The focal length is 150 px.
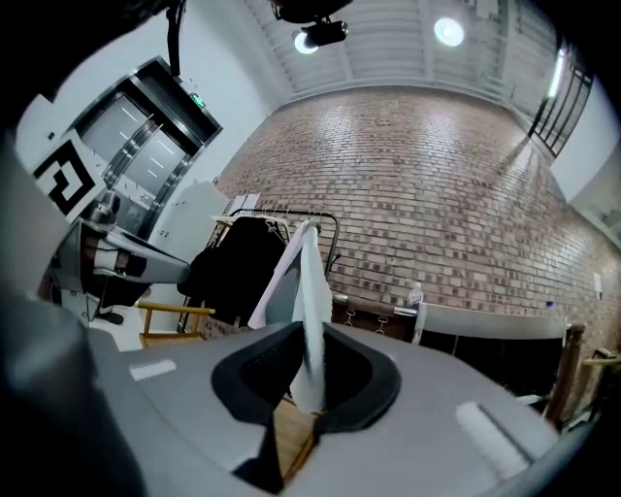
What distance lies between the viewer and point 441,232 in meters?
0.81

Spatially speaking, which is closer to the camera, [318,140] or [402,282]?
[402,282]

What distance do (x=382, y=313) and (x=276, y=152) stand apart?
2.30 meters

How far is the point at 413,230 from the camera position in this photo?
88.3 cm

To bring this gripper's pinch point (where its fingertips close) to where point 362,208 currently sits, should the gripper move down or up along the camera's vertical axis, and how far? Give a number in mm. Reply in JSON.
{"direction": "up", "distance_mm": 359}

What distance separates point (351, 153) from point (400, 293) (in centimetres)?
140.6

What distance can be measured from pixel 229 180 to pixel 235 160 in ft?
2.07

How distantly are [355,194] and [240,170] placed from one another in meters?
1.97

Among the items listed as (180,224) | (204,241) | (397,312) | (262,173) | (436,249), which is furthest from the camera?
(262,173)

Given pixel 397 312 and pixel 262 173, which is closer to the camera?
pixel 397 312

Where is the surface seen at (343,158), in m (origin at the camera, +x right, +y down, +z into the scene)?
(0.335, -0.929, 1.373)

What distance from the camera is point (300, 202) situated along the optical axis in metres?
1.32

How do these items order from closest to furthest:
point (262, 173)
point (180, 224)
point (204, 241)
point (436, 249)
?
point (436, 249)
point (180, 224)
point (204, 241)
point (262, 173)

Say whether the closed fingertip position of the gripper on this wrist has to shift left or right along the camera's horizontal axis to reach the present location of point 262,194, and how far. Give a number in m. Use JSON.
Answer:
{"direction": "left", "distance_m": 0.557}

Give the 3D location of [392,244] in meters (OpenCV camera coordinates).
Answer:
(0.538, -0.024, 0.904)

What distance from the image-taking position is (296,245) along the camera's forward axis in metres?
0.61

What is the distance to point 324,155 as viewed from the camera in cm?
149.5

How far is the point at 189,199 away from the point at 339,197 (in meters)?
1.65

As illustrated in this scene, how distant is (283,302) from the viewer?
1.670ft

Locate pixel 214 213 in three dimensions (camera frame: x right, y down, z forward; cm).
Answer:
(-121.8, -43.6, 162.1)

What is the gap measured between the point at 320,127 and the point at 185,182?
7.699 ft

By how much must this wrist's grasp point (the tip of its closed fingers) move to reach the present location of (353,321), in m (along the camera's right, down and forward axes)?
(0.145, 0.191, 0.336)

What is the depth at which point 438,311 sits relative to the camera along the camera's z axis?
32.9cm

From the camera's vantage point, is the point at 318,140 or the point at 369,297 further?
the point at 318,140

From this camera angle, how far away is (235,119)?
2339mm

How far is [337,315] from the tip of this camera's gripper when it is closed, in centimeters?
44.0

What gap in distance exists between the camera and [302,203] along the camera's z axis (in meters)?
1.31
